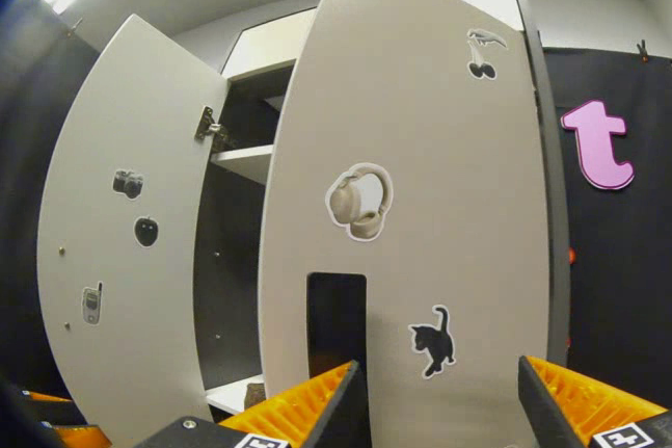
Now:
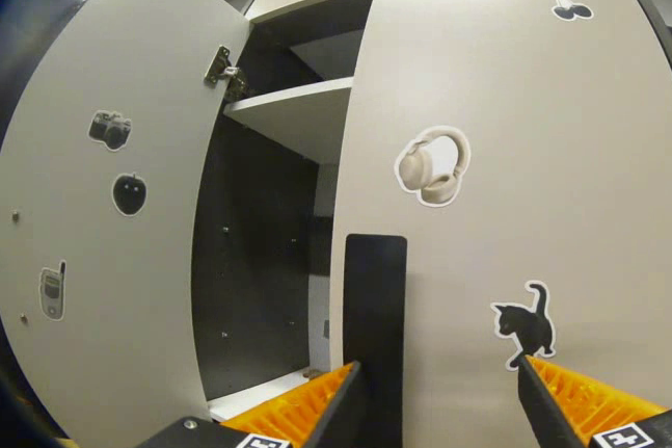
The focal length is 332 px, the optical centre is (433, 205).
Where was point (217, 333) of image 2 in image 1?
[213, 335]
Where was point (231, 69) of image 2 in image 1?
[214, 126]
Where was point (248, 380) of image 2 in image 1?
[236, 375]
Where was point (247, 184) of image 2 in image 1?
[232, 217]
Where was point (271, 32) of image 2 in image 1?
[246, 90]
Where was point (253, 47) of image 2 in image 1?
[232, 100]
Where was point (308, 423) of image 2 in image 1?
on the gripper
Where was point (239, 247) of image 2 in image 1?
[228, 268]
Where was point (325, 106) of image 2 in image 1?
hidden
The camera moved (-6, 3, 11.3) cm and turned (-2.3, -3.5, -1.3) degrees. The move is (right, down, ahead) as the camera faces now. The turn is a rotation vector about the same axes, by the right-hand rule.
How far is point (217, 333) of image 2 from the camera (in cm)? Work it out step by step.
In image 1: (213, 335)
Lens distortion: too large to triangulate
Depth by eye ≈ 33.6 cm
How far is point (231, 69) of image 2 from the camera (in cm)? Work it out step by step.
In image 1: (214, 126)
Lens distortion: too large to triangulate
Depth by eye ≈ 33.6 cm
